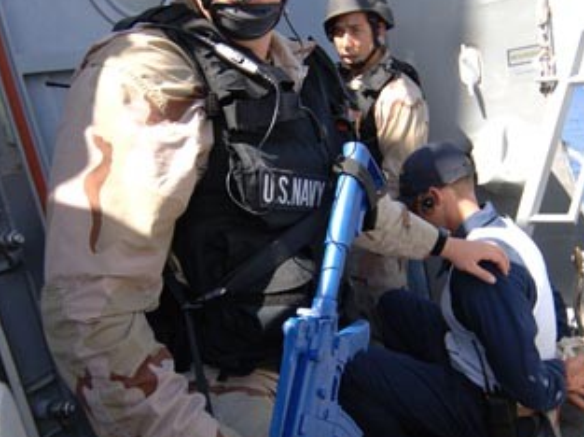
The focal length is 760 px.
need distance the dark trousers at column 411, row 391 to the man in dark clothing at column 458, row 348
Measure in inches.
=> My estimate is 6.5in.
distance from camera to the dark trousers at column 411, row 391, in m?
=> The camera is 1.980m from the dark trousers at column 411, row 391.
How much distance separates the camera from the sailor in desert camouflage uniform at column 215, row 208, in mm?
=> The sailor in desert camouflage uniform at column 215, row 208 sits about 1242mm away.
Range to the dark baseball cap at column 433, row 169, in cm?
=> Estimated at 197.2cm.
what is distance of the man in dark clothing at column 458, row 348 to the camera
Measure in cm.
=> The camera is 195.6cm from the man in dark clothing at column 458, row 348.
